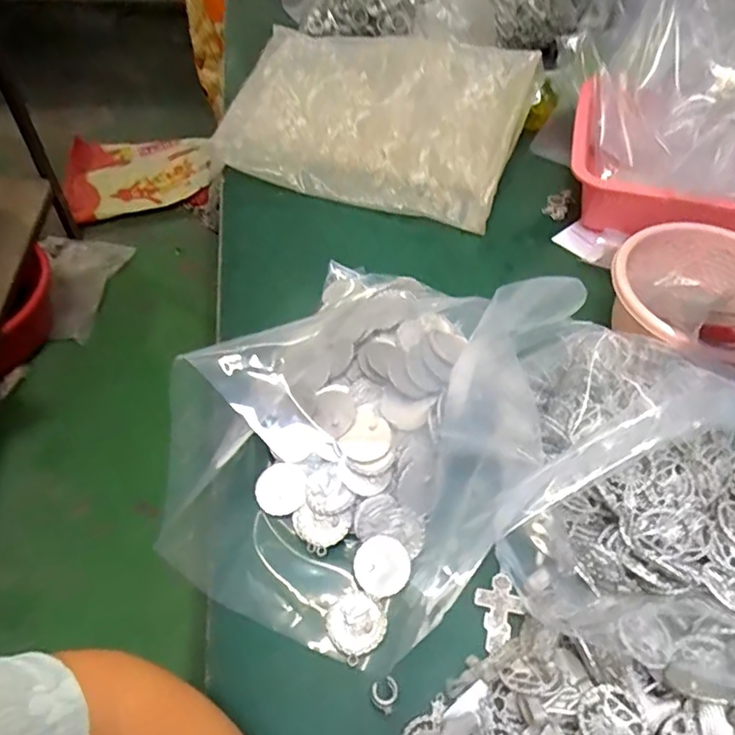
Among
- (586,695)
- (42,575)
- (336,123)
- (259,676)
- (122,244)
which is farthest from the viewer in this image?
(122,244)

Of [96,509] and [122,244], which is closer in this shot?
[96,509]

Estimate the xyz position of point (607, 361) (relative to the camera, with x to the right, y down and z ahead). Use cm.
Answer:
(17.8, -0.4, 42.6)

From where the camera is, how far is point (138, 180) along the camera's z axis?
156.9cm

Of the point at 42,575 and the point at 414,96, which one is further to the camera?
the point at 42,575

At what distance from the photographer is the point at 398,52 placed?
2.234 ft

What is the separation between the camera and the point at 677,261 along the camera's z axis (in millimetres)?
526

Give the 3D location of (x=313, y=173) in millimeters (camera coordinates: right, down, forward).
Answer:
(-59, -212, 632)

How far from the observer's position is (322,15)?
0.844 meters

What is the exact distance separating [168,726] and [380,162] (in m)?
0.561

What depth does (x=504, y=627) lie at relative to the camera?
1.197 feet

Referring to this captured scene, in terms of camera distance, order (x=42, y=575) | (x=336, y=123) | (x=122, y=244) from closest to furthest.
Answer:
1. (x=336, y=123)
2. (x=42, y=575)
3. (x=122, y=244)

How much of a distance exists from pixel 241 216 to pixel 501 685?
0.489 m

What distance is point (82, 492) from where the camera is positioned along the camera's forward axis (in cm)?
108.4

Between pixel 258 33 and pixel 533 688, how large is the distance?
37.92 inches

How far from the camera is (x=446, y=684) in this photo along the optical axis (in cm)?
34.0

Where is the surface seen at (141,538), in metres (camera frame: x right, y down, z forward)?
(-0.385, 0.292, 0.983)

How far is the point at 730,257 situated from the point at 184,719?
1.795ft

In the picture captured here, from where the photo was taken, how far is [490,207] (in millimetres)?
613

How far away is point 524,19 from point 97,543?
3.562ft

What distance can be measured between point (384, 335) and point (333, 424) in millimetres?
87

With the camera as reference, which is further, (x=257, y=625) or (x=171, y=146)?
(x=171, y=146)

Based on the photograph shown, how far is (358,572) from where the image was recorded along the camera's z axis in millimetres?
379
